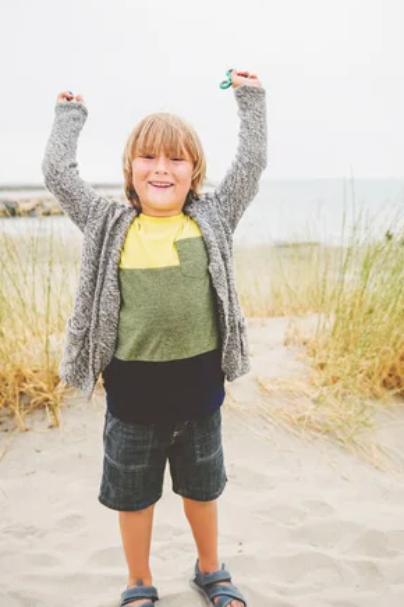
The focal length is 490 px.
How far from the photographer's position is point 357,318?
307cm

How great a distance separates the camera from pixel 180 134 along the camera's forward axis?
143cm

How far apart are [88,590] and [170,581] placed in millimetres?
293

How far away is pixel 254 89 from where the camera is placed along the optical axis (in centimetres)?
153

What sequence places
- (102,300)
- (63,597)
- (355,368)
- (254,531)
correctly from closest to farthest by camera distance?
(102,300) → (63,597) → (254,531) → (355,368)

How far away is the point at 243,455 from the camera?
2565 mm

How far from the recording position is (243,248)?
18.5ft

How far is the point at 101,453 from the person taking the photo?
2566 millimetres

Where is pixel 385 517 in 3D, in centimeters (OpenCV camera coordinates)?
(81, 95, 214)

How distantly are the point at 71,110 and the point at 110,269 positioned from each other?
549 millimetres

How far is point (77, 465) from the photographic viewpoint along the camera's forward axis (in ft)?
8.14

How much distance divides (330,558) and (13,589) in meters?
1.18

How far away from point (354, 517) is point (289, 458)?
0.48 m

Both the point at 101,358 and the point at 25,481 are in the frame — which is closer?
the point at 101,358

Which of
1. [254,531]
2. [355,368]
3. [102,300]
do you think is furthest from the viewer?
[355,368]

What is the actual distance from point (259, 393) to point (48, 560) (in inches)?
58.8

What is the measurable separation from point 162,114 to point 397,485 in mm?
2060

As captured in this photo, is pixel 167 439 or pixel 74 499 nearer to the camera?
pixel 167 439

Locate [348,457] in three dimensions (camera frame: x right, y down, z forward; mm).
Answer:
(782, 816, 2566)

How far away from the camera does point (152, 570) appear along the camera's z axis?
190 cm

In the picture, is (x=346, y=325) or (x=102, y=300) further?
(x=346, y=325)

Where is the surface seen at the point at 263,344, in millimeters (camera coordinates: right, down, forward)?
(474, 311, 3689)

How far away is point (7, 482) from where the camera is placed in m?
2.36
